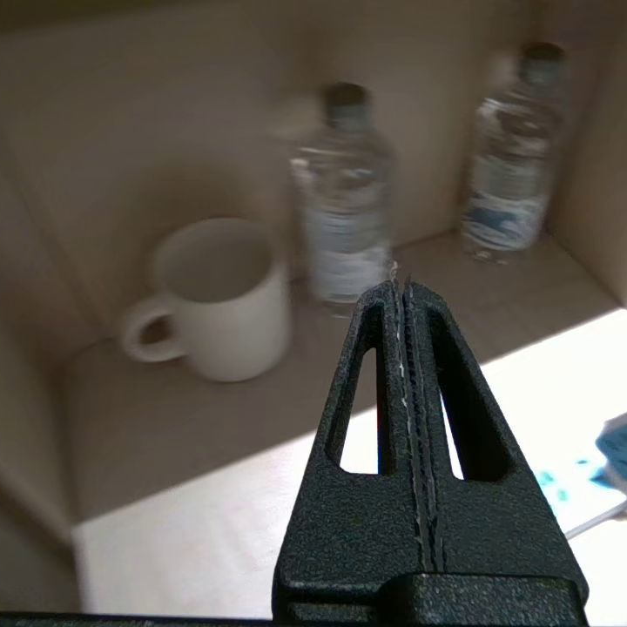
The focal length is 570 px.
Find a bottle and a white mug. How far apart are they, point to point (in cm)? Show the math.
Bottle: at (521, 114), depth ≈ 43.2 cm
White mug: at (219, 266), depth ≈ 44.1 cm
Difference in the image plane ≈ 26.1 cm
Depth difference = 44.1 - 43.2 = 0.9 cm
Straight-line distance = √(difference in the image plane² + depth difference²) = √(26.1² + 0.9²) = 26.1 cm
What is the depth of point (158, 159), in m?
0.388
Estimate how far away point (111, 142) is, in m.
0.366
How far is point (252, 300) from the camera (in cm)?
39.9
